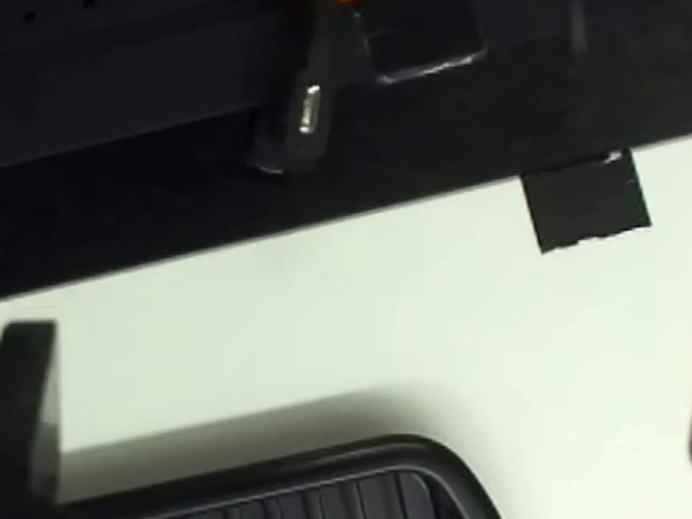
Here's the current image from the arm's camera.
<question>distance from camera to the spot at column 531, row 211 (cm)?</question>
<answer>53 centimeters</answer>
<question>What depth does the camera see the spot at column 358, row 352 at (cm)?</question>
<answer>52 centimeters</answer>
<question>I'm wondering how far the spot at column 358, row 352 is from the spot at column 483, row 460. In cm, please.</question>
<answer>7 centimeters</answer>
